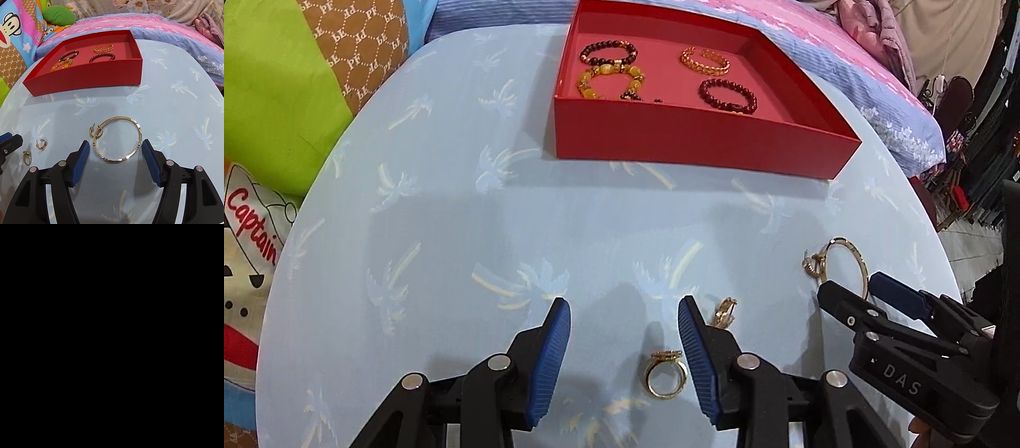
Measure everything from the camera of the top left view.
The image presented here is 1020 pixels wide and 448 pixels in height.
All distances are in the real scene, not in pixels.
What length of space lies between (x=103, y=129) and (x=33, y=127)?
131 mm

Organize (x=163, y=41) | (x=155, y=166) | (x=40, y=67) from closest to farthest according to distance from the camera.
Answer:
(x=155, y=166) < (x=40, y=67) < (x=163, y=41)

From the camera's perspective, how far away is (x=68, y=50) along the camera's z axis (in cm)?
32.7

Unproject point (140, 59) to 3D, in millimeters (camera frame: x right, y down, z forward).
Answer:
(39, -72, 132)

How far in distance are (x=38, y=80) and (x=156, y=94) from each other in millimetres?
215

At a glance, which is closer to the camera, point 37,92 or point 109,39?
point 37,92

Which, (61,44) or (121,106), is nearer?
(121,106)

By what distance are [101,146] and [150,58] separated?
0.737ft

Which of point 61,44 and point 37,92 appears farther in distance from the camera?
point 61,44

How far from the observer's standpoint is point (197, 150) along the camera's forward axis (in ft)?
0.329

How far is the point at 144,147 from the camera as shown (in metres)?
0.105

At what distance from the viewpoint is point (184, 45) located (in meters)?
0.311

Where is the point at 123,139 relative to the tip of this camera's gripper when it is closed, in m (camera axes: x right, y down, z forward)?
(0.008, -0.008, -0.001)

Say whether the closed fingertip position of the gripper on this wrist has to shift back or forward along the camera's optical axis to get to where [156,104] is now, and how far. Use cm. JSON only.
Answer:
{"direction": "forward", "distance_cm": 2.2}

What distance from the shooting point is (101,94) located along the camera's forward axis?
0.566ft

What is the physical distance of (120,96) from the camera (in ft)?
0.543

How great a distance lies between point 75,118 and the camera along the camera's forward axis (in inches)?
6.02

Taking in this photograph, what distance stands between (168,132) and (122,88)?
10.0cm

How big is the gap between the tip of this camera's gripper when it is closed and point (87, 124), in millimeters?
49

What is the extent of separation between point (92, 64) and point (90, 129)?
9.2 centimetres

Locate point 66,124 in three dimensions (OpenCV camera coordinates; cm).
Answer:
(-6.8, 1.8, 14.9)

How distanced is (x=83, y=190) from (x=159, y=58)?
300mm

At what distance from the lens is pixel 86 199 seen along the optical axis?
8.9 cm

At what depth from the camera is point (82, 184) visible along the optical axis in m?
0.100

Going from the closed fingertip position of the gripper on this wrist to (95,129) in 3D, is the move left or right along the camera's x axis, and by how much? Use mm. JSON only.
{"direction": "left", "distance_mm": 27}

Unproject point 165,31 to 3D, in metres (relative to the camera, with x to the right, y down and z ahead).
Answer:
(0.236, -0.366, 0.332)

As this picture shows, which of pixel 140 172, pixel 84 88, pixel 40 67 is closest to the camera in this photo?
pixel 140 172
